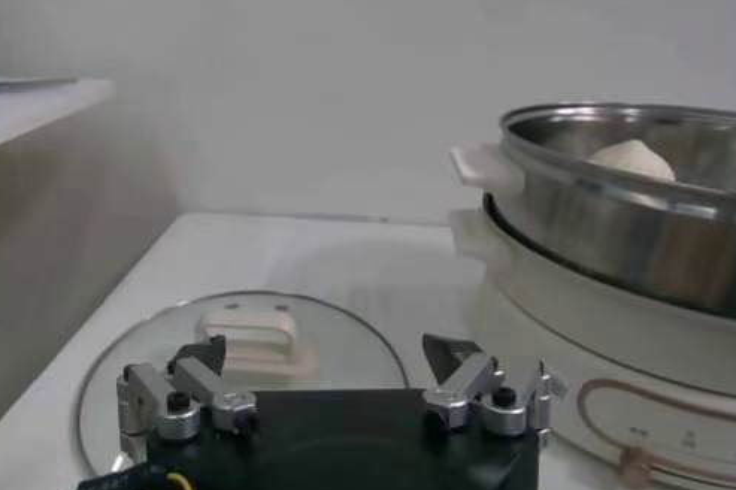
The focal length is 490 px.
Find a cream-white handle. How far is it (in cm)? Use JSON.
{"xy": [485, 169], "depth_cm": 37.7}
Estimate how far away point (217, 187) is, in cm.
77.0
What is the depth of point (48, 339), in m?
0.932
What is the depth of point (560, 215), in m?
0.328
